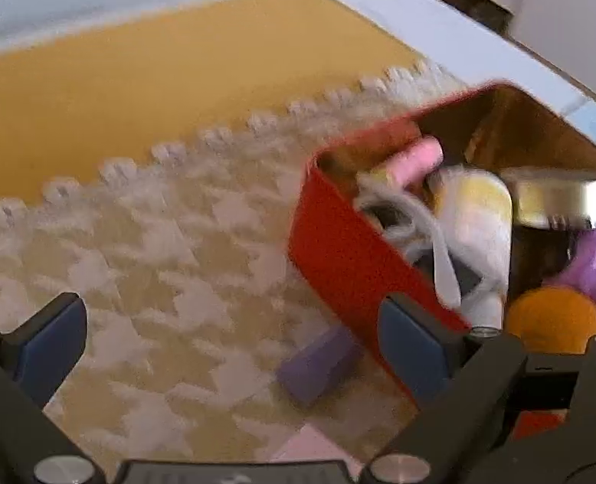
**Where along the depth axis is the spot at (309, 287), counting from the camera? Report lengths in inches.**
Around 11.8 in.

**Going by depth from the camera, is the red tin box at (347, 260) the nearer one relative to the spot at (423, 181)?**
Yes.

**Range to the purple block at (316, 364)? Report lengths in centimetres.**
Around 25.4 cm.

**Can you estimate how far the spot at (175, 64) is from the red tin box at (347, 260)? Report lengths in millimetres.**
Around 235 mm.

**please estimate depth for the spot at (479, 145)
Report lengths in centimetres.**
Around 38.3 cm.

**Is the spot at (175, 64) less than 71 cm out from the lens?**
Yes.

